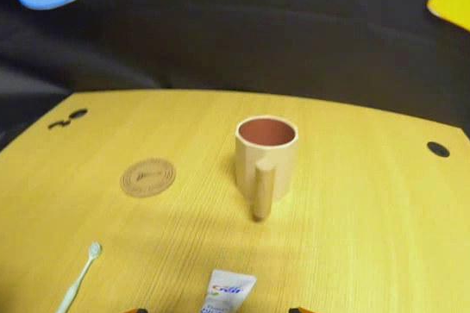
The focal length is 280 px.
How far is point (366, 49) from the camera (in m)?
0.432
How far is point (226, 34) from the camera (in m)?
0.491
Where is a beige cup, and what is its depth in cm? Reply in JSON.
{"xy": [267, 134], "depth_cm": 37.3}
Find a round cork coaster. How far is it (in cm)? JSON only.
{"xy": [148, 176], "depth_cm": 43.5}
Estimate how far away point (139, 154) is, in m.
0.484
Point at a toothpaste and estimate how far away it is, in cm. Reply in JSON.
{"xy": [228, 285], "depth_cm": 26.4}
